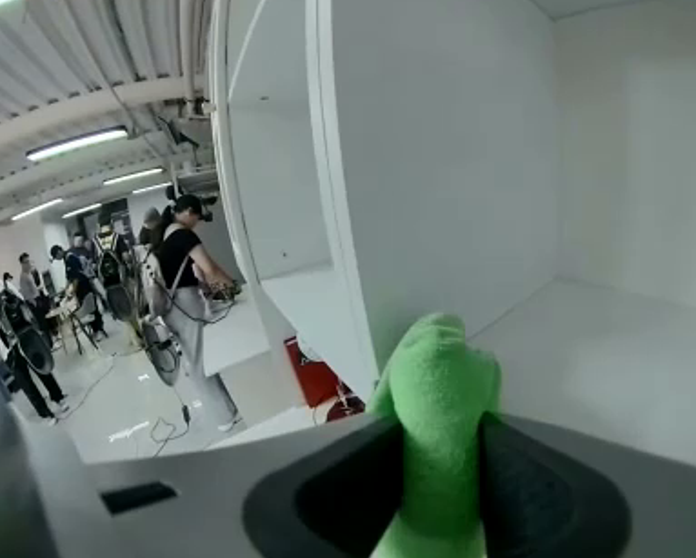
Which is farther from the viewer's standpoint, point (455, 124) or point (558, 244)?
point (558, 244)

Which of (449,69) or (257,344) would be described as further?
(257,344)

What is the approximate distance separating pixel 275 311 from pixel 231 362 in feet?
2.37

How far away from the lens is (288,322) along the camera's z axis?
0.87 m

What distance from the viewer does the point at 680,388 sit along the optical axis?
7.4cm

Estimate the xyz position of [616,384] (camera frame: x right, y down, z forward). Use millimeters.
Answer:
(146, 64, 100)

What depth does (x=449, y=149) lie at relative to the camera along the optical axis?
0.456 feet

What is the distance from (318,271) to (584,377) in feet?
1.45

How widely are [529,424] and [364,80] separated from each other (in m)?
0.15

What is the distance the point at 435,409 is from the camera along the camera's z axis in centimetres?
9.1

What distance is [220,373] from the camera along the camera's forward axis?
1.36 metres

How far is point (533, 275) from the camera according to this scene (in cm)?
21.1

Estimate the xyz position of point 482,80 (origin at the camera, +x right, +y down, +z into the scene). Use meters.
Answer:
(0.077, -0.130, 0.138)

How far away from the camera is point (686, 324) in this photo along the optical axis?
107 mm

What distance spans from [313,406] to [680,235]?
3.394 feet

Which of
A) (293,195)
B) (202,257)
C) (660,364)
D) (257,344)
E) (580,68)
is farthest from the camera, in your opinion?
(202,257)

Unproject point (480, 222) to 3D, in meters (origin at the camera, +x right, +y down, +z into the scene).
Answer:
(0.085, -0.038, 0.162)

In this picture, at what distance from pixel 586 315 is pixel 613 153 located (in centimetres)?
15.8

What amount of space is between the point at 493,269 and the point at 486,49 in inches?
6.17

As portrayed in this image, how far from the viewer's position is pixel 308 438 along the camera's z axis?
3.21 inches

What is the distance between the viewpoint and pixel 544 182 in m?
0.19

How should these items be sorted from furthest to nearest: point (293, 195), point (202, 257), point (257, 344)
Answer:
point (202, 257) → point (257, 344) → point (293, 195)

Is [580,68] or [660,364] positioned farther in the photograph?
[580,68]
